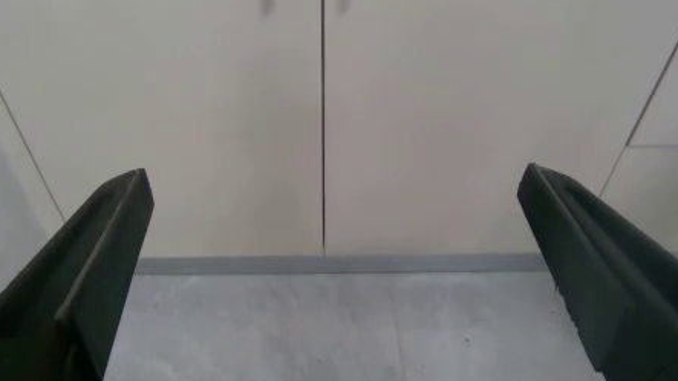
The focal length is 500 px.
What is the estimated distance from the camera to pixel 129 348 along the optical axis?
839 millimetres

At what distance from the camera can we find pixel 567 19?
57.2cm

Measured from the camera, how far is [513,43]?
1.934 ft

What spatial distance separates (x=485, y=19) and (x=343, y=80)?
0.565ft

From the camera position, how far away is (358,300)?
91.5 cm

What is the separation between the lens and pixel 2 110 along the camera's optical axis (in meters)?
0.603

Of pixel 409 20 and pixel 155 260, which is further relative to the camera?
pixel 155 260

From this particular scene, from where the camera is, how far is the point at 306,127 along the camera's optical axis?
2.153ft

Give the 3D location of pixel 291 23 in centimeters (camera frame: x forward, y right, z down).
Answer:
(55.4, -5.4, -18.6)

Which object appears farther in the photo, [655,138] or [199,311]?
[199,311]

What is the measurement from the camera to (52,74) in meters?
0.574

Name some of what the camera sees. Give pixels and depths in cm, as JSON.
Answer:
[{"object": "cabinet doors", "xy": [312, 77], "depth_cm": 60.3}]

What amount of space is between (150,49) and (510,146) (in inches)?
18.97

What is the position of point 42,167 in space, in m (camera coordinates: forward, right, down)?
(0.674, -0.423, -0.033)

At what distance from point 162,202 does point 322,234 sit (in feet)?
0.843

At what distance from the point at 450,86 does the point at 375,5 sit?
14.4cm

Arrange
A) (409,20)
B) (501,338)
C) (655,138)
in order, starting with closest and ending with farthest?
(409,20)
(655,138)
(501,338)

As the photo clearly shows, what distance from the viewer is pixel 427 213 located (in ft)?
2.592
